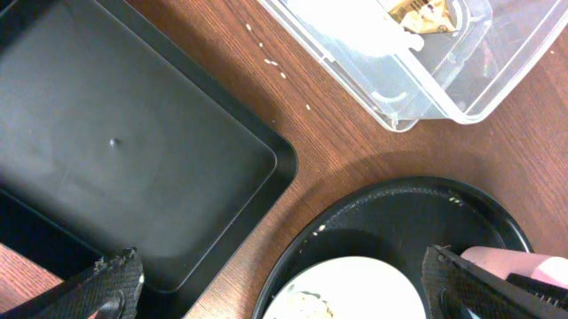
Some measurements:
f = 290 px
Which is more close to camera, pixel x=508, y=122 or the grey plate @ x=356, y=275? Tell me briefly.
Looks like the grey plate @ x=356, y=275.

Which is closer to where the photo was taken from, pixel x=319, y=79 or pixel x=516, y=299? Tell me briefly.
Pixel x=516, y=299 is closer to the camera.

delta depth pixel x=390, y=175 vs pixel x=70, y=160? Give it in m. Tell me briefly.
Around 0.075 m deeper.

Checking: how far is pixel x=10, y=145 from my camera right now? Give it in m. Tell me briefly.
Close to 0.229 m.

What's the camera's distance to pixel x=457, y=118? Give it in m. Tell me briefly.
Estimated at 0.208 m.

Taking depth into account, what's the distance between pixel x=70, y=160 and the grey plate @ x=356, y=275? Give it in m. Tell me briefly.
Estimated: 0.285 m.

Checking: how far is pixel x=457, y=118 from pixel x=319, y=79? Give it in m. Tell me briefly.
Straight line: 0.133 m.

